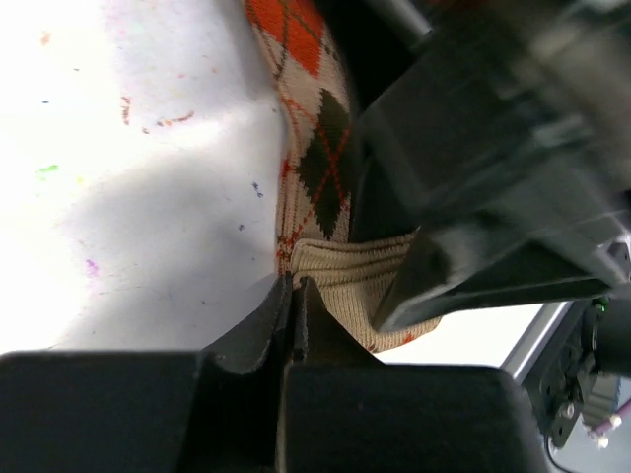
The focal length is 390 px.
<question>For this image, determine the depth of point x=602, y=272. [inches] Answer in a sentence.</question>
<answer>The range from the camera to point x=602, y=272 is 4 inches.</answer>
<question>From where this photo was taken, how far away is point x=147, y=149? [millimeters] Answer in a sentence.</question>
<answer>The camera is separated from point x=147, y=149 by 127 millimeters.</answer>
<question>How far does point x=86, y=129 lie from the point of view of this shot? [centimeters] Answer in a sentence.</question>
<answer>Looking through the camera, point x=86, y=129 is about 12 centimeters away.</answer>
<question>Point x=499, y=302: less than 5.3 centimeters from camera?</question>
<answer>no</answer>
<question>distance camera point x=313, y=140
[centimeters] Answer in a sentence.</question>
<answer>The z-distance from the camera to point x=313, y=140 is 15 centimeters.</answer>
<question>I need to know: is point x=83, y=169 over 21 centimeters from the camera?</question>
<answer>no</answer>
